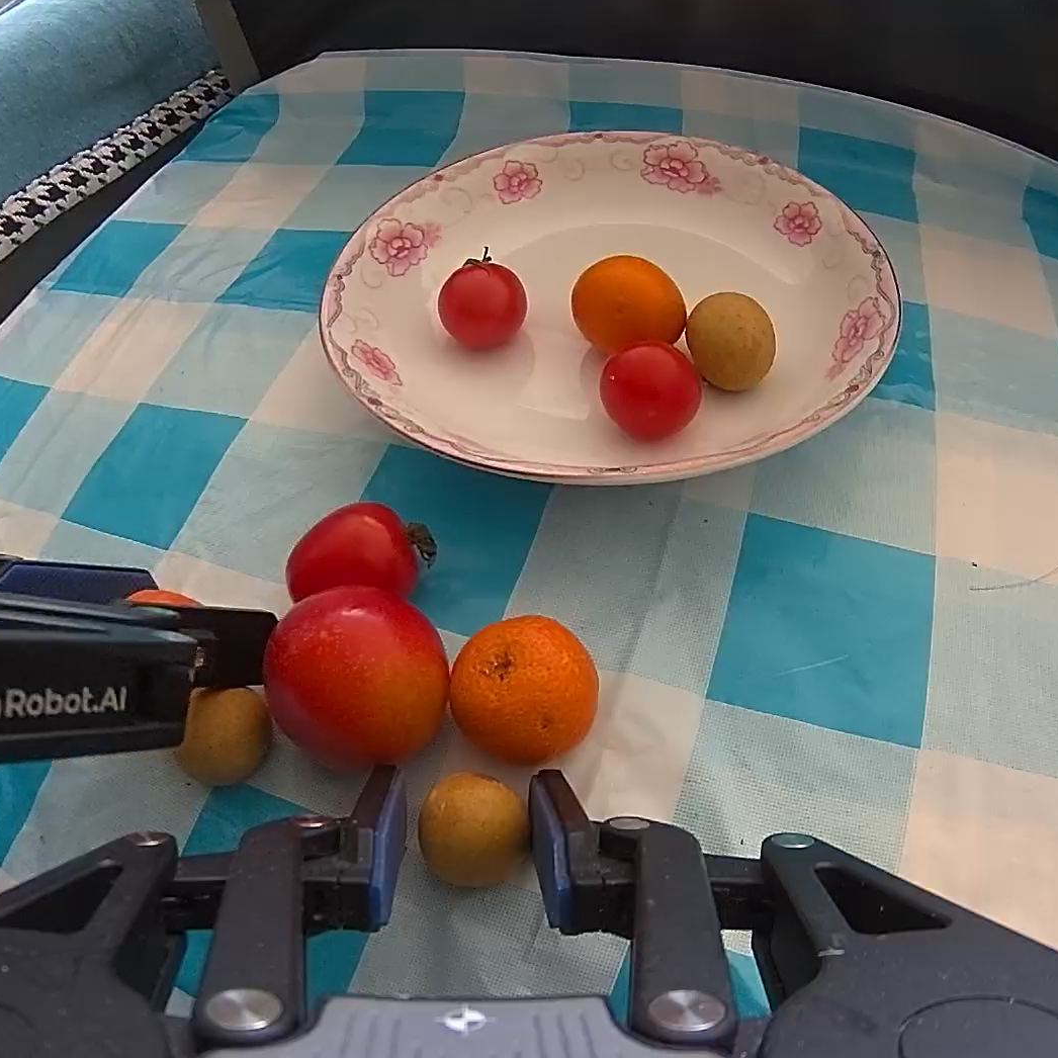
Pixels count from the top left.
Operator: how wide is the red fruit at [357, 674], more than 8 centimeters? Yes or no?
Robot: No.
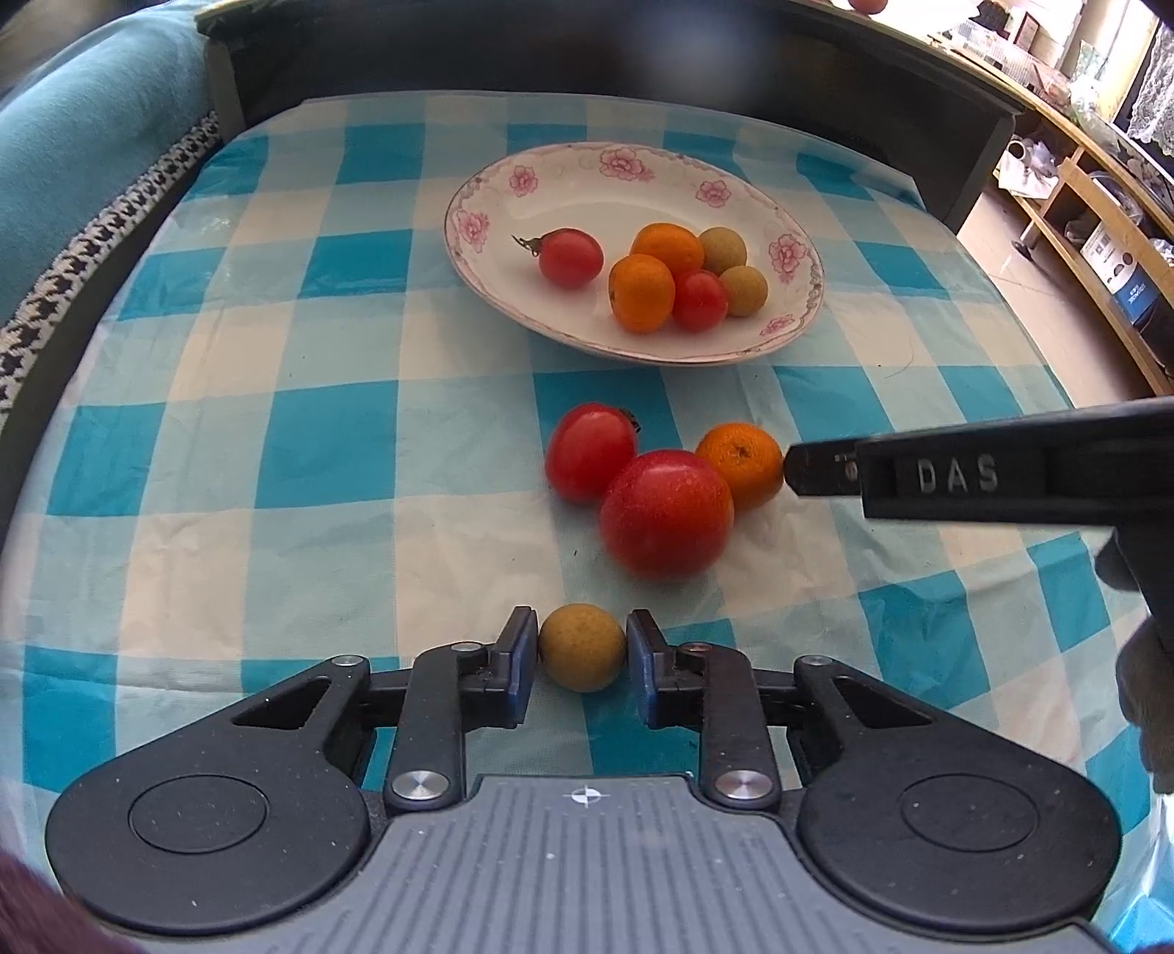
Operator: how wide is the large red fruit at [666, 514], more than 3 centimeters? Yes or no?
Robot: Yes.
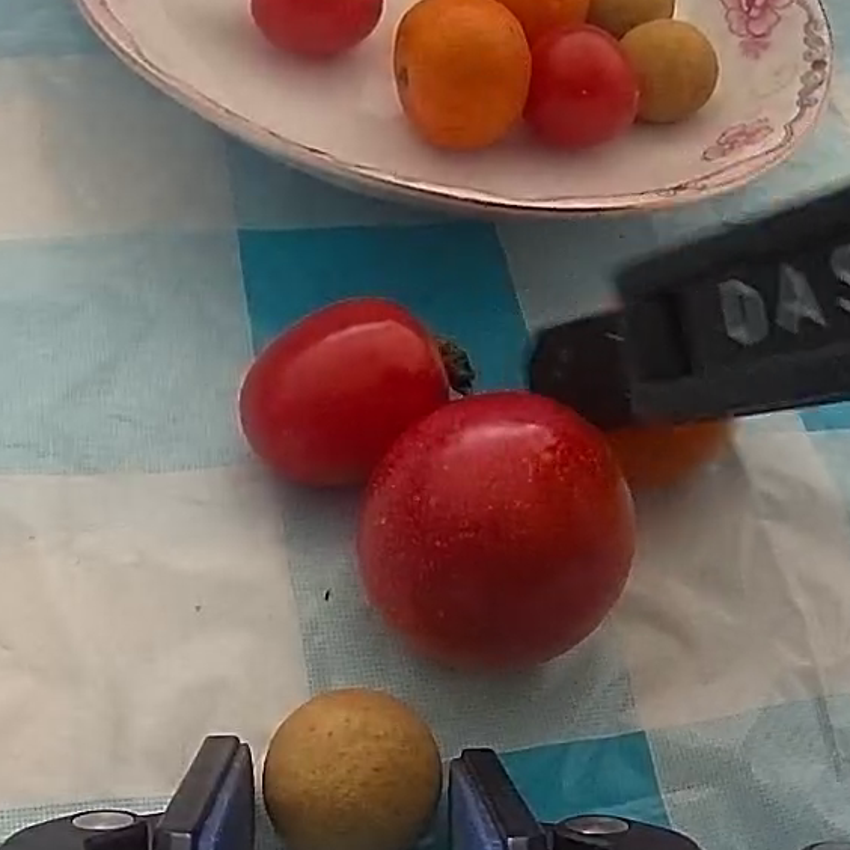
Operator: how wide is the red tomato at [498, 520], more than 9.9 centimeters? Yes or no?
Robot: No.
